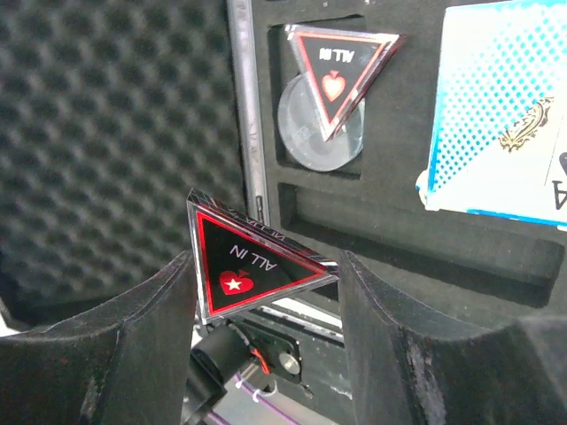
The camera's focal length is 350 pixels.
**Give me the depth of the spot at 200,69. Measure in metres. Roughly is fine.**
0.24

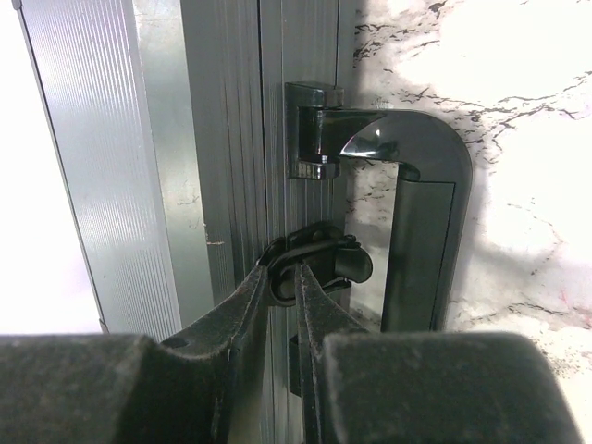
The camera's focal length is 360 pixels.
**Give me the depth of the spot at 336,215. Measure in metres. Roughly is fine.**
0.18

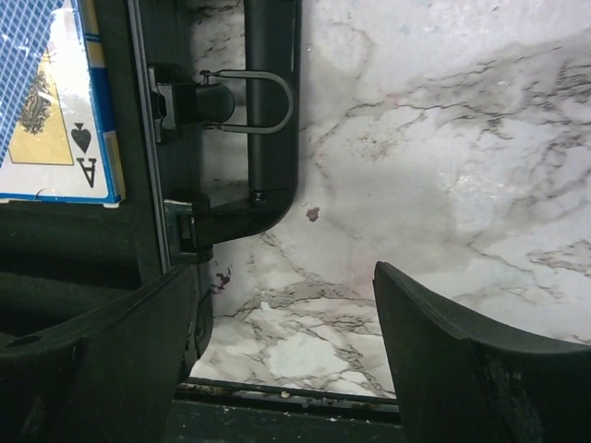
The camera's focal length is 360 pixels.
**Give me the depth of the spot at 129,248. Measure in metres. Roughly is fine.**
0.21

